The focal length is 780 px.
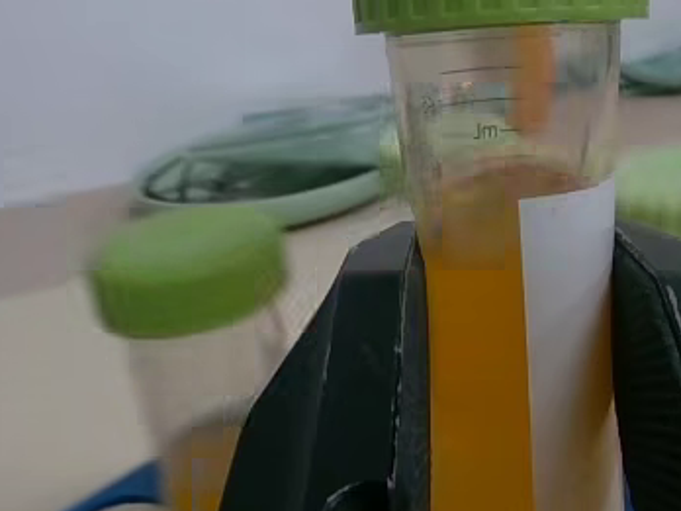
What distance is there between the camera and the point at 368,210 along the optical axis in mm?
485

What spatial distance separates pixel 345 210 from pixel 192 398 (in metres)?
0.342

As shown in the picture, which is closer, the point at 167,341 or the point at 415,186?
the point at 415,186

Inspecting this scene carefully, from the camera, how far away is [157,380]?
0.457ft

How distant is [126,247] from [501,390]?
0.082 meters

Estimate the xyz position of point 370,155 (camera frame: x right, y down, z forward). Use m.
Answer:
(0.019, -0.061, 0.474)

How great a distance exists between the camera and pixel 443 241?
0.084m

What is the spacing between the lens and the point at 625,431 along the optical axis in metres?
0.080

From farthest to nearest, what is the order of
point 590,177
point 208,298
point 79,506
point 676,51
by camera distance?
point 676,51
point 79,506
point 208,298
point 590,177

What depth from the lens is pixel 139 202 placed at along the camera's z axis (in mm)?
522

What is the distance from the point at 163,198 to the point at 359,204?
130 mm

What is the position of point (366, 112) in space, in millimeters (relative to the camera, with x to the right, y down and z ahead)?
(18, -95, 509)

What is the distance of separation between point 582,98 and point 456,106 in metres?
0.013

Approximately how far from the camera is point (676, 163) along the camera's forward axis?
14.0 centimetres

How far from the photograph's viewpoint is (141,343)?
0.134m

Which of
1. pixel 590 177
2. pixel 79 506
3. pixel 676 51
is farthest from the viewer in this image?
pixel 676 51

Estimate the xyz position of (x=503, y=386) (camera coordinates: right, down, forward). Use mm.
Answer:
(18, 14, 83)

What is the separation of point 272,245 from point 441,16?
0.246 ft

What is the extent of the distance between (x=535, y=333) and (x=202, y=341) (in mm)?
71

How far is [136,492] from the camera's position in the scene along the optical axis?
0.193m

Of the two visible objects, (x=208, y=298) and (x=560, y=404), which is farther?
(x=208, y=298)

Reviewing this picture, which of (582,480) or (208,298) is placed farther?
(208,298)

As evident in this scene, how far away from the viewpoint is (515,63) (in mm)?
75
